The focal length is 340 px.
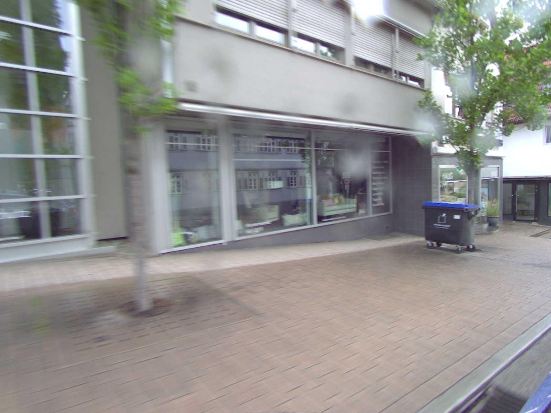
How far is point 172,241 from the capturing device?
23.9 feet

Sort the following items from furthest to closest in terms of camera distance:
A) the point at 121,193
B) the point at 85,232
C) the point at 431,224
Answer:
1. the point at 431,224
2. the point at 121,193
3. the point at 85,232

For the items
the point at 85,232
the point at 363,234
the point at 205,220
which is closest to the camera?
the point at 85,232

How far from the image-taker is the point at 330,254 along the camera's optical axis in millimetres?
7867

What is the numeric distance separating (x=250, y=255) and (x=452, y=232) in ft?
18.3

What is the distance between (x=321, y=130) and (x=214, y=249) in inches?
188

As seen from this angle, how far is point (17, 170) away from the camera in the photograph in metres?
7.73

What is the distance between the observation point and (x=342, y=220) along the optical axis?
35.1 ft

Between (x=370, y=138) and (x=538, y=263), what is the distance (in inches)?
230

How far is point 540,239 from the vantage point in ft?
38.1

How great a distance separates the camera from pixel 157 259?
21.5 feet

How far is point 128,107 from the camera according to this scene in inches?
146

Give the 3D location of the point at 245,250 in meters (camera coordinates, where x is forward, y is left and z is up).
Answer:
(7.83, 0.67, -0.97)

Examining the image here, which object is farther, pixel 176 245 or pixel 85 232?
pixel 176 245

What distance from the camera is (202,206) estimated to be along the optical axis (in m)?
10.7

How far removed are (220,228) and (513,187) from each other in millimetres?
21523

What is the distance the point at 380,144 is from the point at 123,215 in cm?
913

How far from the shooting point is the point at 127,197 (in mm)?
7700

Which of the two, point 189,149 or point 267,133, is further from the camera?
point 267,133

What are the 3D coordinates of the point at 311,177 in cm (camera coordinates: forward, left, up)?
(981, -106, 81)

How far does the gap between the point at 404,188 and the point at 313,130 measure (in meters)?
4.52

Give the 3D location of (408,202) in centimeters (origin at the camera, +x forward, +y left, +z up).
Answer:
(1223, -483, 13)

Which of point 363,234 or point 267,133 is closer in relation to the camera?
point 267,133
